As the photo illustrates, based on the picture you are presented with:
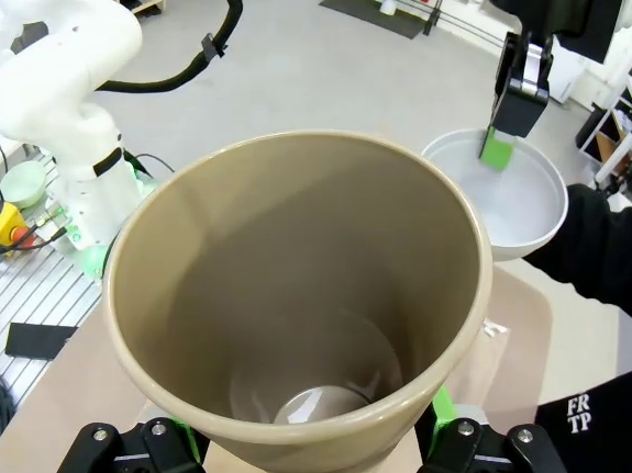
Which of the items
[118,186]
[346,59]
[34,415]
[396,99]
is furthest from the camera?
[346,59]

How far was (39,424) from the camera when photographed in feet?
1.164

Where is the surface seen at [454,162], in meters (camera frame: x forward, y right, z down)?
(0.310, 0.113, -0.061)

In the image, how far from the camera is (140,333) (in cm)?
9.0

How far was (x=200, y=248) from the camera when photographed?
0.398 ft

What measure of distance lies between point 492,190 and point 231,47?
2.710 m

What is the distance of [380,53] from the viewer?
284.1 cm

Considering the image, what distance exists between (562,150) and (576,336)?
5.171 ft

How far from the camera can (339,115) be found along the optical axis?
2233 millimetres

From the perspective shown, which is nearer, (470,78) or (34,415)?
(34,415)

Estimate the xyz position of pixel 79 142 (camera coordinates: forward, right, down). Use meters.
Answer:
(0.481, -0.330, -0.136)

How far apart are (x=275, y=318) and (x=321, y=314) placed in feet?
0.062

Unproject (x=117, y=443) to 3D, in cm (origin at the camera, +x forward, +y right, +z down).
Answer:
(8.5, -5.2, 5.4)

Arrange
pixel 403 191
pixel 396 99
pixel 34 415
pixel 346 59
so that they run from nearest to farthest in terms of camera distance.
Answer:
pixel 403 191 < pixel 34 415 < pixel 396 99 < pixel 346 59

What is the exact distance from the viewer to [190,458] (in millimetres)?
83

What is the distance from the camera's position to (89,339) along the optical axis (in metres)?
0.431

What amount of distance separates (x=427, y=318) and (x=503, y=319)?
1.659 feet

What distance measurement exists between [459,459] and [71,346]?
1.599ft

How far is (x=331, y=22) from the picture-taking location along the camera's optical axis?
3.051 m

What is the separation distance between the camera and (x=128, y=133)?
190.5cm

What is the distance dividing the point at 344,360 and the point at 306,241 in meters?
0.065

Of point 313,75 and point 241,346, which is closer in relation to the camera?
point 241,346

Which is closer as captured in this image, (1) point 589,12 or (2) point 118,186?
(1) point 589,12
